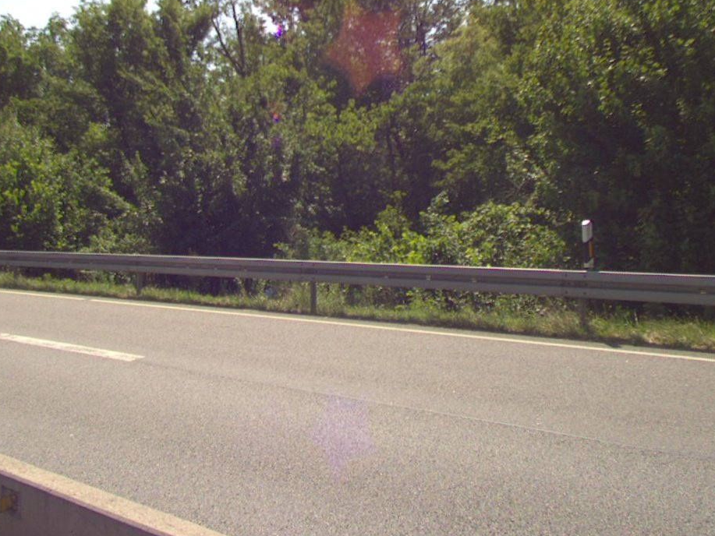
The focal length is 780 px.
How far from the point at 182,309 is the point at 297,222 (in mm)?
5201

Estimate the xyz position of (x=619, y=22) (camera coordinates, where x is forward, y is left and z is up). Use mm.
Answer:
(13975, -4537, 4186)

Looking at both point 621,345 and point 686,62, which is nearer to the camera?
point 621,345

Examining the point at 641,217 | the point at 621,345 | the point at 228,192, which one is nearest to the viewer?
the point at 621,345

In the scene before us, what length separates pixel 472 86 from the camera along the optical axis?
2757cm

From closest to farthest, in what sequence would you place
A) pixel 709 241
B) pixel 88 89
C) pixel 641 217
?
pixel 709 241 → pixel 641 217 → pixel 88 89

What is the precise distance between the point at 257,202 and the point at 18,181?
9533mm

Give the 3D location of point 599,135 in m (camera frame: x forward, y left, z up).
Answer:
(12.46, -3.69, 2.01)

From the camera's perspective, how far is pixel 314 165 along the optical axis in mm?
20230

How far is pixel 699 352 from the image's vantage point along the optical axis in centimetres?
868

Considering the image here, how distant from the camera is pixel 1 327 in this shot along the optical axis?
1030cm

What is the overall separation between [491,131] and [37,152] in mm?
13799

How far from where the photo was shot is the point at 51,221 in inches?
860

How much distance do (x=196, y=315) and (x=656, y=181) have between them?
7.17 m

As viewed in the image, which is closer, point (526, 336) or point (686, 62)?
point (526, 336)

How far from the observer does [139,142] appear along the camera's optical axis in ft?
108

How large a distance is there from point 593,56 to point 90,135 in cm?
3126

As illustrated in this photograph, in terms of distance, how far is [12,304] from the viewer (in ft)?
44.3

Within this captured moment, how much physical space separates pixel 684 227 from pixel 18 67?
30.9m

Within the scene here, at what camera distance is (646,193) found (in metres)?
12.6

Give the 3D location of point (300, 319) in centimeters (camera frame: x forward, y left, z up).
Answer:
(1132, 85, -71)

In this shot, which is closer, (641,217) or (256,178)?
(641,217)

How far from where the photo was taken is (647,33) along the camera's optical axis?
1349cm
